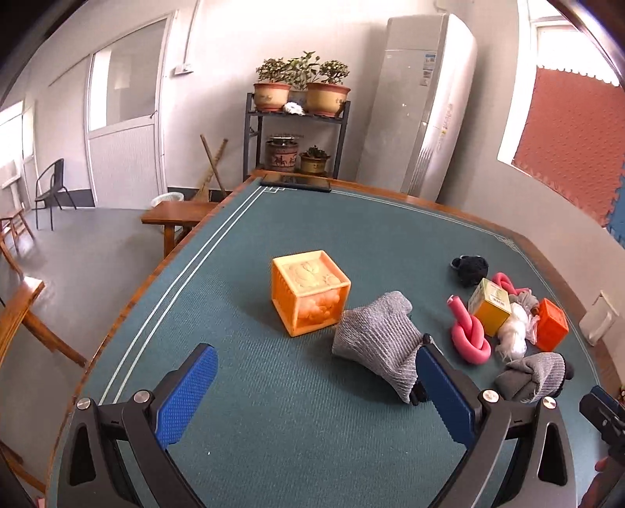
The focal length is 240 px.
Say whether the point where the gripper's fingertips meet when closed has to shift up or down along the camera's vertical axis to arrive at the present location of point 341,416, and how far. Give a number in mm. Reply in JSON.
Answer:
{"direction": "down", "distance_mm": 94}

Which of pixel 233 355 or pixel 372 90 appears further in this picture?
pixel 372 90

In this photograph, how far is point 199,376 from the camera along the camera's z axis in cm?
8.4

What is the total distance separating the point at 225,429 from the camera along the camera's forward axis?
16.4 centimetres

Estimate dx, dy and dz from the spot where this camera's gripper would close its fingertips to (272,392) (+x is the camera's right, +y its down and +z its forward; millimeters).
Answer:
(-39, 72, 67)

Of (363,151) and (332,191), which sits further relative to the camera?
(363,151)

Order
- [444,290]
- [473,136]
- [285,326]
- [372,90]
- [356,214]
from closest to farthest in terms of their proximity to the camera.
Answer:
1. [285,326]
2. [444,290]
3. [356,214]
4. [473,136]
5. [372,90]

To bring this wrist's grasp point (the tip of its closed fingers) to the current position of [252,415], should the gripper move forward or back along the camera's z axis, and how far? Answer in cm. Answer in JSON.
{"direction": "forward", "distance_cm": 4.8}

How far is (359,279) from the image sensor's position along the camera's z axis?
0.320 m

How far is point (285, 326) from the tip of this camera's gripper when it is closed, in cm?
12.7

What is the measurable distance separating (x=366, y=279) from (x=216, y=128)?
1.687m

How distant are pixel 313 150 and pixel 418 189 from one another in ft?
2.091

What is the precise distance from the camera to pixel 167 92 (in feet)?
3.773

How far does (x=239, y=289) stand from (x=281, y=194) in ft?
0.849

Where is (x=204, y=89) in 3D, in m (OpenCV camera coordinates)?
(-0.781, -1.290, 1.173)

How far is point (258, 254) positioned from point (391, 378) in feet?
0.760

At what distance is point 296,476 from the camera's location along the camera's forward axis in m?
0.144

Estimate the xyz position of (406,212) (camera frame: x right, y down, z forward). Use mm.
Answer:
(202, -138, 498)

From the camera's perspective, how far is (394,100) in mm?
988

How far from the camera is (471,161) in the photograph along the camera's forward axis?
1061 millimetres

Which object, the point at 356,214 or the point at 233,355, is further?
the point at 356,214

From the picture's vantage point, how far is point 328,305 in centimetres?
23.9

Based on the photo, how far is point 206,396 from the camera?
182 mm

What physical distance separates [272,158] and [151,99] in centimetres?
123.9

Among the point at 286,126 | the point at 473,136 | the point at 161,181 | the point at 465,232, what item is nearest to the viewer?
the point at 465,232

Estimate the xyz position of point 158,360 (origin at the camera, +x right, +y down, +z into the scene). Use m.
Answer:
(-0.159, 0.087, 0.193)

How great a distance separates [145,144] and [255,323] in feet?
6.846
